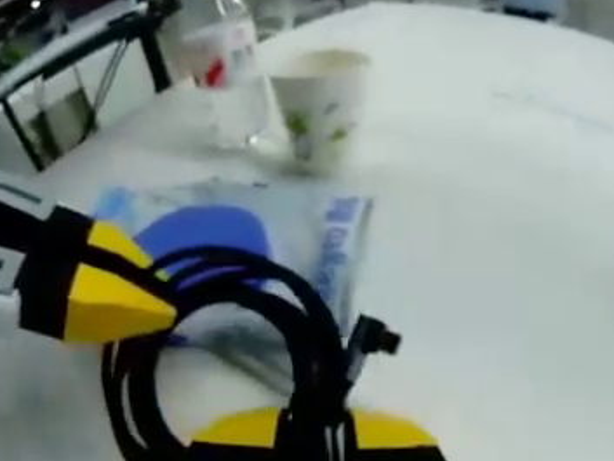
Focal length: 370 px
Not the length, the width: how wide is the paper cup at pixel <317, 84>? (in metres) roughly 0.056 metres
